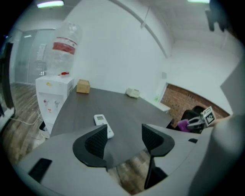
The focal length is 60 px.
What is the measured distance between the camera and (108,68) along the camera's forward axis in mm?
706

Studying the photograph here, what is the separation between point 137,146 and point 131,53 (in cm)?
106.1

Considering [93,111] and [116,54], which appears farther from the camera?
[116,54]

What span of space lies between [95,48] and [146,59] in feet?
3.030

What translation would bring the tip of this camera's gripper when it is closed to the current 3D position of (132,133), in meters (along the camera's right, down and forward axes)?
(0.039, 0.132, 0.146)

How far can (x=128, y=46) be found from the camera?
27.35 inches

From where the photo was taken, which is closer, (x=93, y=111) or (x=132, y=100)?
(x=93, y=111)

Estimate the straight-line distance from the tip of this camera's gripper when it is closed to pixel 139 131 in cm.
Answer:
24.0

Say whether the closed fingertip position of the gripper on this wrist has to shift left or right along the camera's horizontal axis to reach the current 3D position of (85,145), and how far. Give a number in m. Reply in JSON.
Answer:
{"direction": "left", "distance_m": 0.043}

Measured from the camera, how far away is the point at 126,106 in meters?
0.556

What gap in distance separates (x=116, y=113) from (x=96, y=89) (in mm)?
462

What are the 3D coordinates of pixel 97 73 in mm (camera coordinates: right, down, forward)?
(-325, -306, 663)

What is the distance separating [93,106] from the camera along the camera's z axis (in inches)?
13.69

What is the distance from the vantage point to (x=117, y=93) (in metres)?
0.878

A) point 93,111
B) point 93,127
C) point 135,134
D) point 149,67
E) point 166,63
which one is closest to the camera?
point 93,127

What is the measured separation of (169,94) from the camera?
1.550 m

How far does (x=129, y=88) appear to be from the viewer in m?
0.957

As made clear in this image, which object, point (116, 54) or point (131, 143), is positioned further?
point (116, 54)

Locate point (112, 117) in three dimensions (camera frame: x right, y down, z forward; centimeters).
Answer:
(-6.2, 12.1, 32.9)

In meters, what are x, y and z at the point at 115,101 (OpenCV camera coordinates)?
(-0.079, 0.045, 0.562)

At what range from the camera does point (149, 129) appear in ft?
0.218

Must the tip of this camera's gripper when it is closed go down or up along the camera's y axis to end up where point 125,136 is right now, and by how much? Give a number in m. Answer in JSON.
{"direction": "down", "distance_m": 0.124}

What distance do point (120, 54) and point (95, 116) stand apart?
0.822m

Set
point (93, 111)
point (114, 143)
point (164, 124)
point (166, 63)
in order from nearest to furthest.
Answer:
point (114, 143) < point (93, 111) < point (164, 124) < point (166, 63)

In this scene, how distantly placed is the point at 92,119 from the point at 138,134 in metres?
0.247

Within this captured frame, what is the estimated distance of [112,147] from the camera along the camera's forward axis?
163 millimetres

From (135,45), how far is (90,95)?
0.981m
